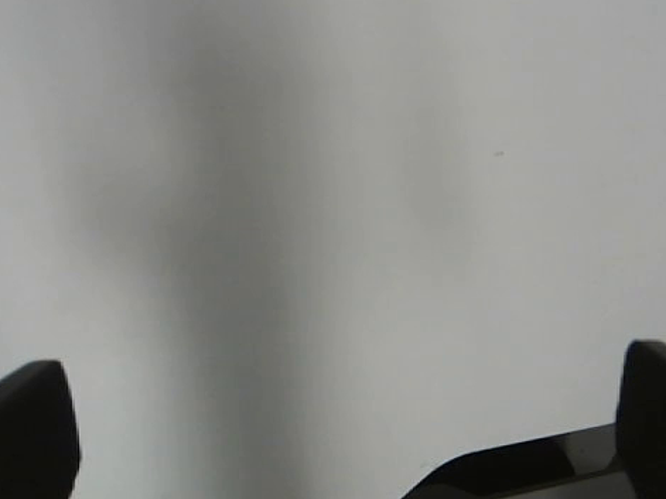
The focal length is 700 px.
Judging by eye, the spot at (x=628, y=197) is 32.0 centimetres from the camera.
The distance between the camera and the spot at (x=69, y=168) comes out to 26.4 centimetres.
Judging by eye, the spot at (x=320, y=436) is 30.2 centimetres from the camera.
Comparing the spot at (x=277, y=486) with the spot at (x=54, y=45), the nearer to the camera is the spot at (x=54, y=45).
